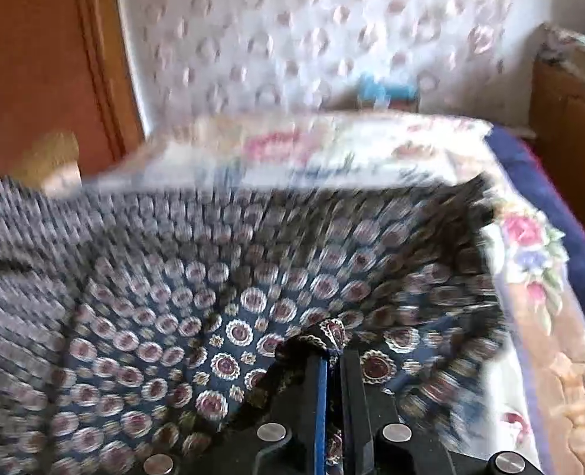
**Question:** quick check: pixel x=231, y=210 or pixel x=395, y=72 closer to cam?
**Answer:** Pixel x=231, y=210

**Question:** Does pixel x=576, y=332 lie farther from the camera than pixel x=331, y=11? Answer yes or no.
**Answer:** No

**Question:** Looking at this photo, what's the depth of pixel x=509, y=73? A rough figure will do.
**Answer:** Roughly 1.7 meters

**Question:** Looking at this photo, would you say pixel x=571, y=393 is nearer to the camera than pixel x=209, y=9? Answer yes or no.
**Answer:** Yes

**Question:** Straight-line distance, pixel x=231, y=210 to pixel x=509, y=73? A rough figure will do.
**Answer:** Roughly 2.1 meters

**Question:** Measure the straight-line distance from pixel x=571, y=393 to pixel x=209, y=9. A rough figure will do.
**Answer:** Roughly 2.3 meters

